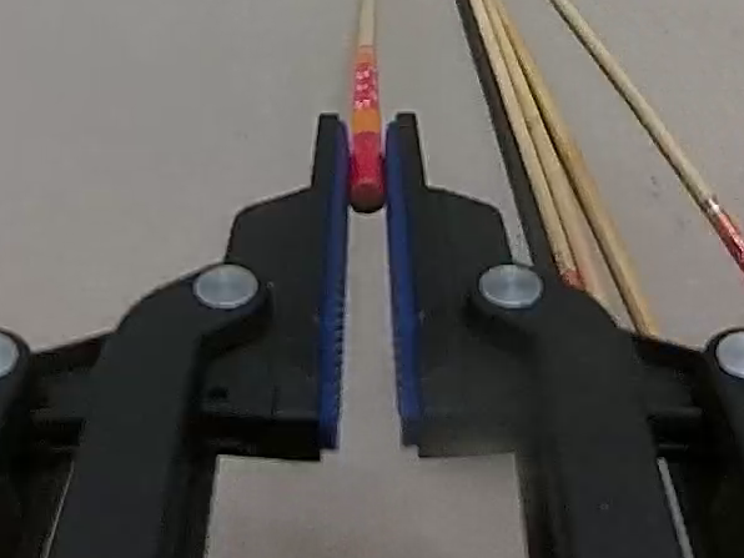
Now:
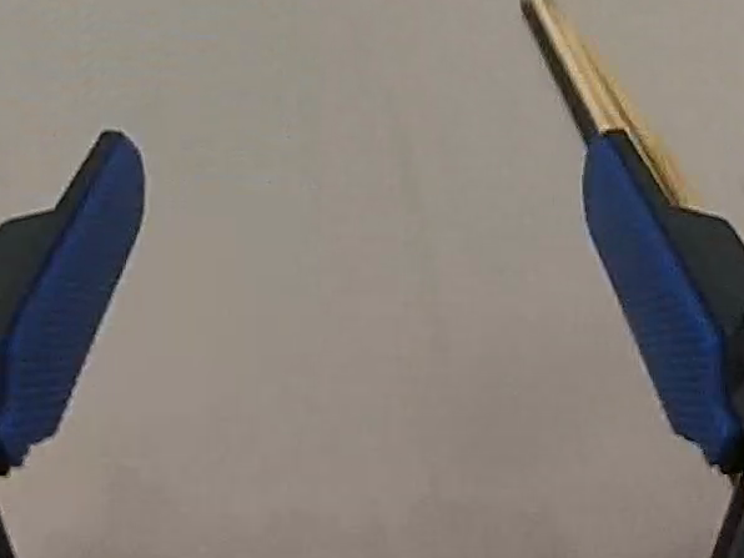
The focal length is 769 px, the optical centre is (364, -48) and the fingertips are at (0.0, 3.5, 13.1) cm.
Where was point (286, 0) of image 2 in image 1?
out of view
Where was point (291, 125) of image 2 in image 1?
[203, 92]
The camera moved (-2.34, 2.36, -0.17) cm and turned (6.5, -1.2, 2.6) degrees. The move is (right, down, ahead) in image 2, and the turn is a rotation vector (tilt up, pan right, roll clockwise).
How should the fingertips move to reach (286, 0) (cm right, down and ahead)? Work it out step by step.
Match in image 1: out of view, so can't triangulate
Estimated depth ~ 34.4 cm
Right of the camera = (x - centre x) * depth / focal length = (286 - 364) * 34.4 / 769 = -3.5 cm
Down from the camera = (y - centre y) * depth / focal length = (0 - (-48)) * 34.4 / 769 = 2.1 cm
Offset = (right, down, depth) - fingertips = (-3.5, 2.1, 34.4) - (0.0, 3.5, 13.1) = (-3.5, -1.4, 21.3) cm
Between the fingers? no
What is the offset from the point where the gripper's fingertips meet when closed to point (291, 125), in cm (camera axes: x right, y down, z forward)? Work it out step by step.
Match in image 1: (203, 92)
Lens distortion: small
Without the rotation = (203, 92) rotated by (-6.5, 1.2, -2.6) degrees = (224, 191)
Shift in x = 224 - 291 = -67 px
Pixels from centre = 224 - 364 = -140 px
Depth = (focal length * move right - pixels from centre * move ahead) / shift = (769 * (-2.34) - (-140) * (-0.17)) / (-67) = (-1799.46 - 23.8) / (-67) = -1823.26 / (-67) = 27.2 cm
Right of the camera = (x - centre x) * depth / focal length = (291 - 364) * 27.2 / 769 = -2.6 cm
Down from the camera = (y - centre y) * depth / focal length = (125 - (-48)) * 27.2 / 769 = 6.1 cm
Offset = (right, down, depth) - fingertips = (-2.6, 6.1, 27.2) - (0.0, 3.5, 13.1) = (-2.6, 2.6, 14.1) cm
Between the fingers? no
